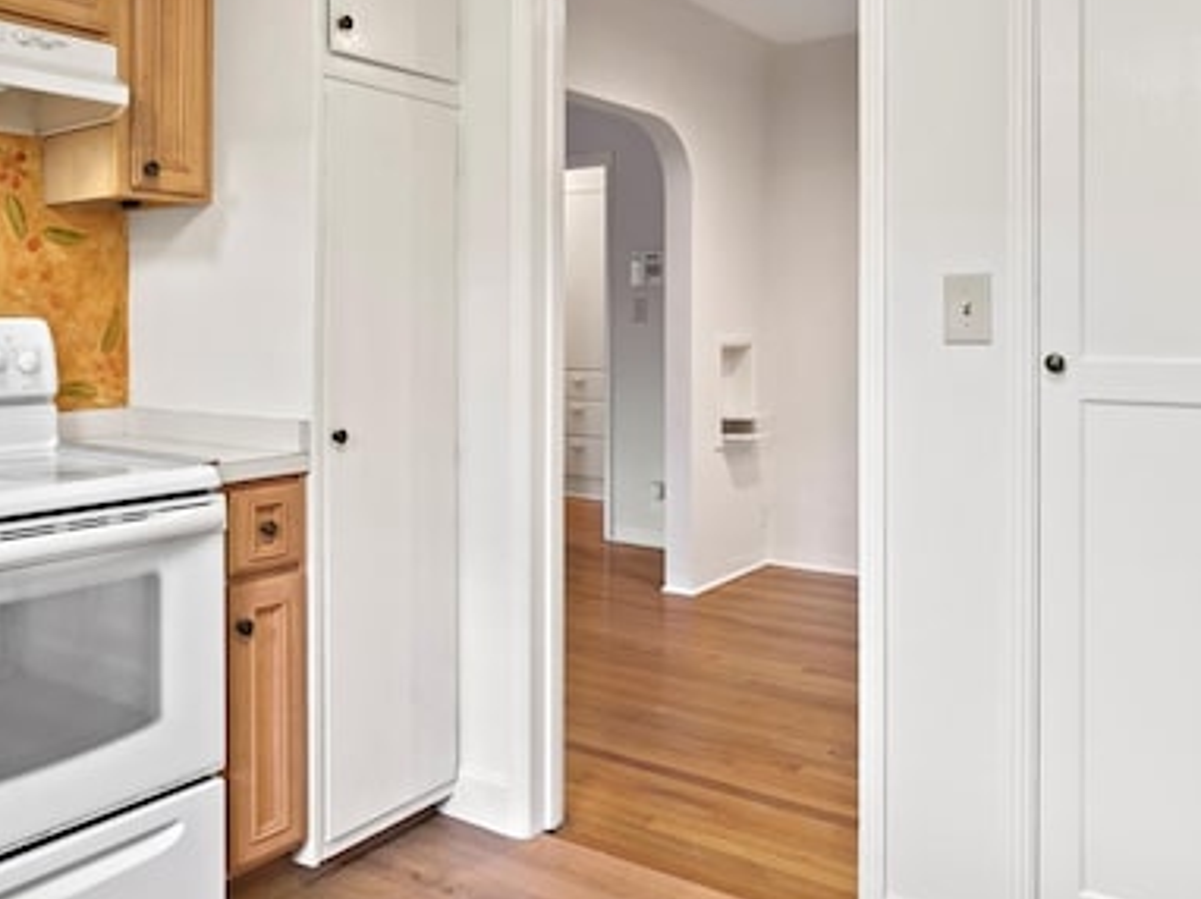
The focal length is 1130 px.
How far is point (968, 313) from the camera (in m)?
1.99
